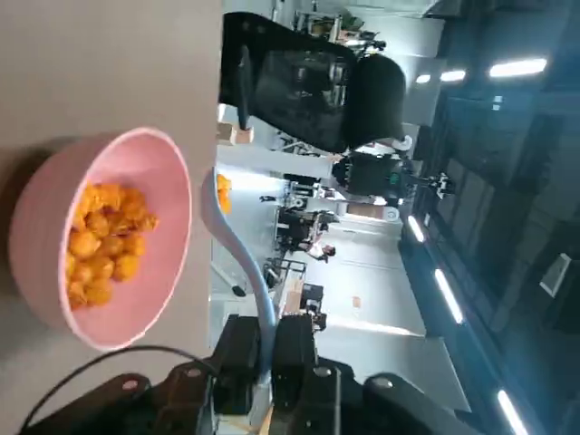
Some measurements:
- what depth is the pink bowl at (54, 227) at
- approx. 0.15 m
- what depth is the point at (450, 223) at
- approx. 6.56 m
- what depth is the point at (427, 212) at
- approx. 7.53 m
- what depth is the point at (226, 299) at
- approx. 2.38 m
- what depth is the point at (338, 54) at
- approx. 1.27 m
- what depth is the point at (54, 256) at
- approx. 0.15 m
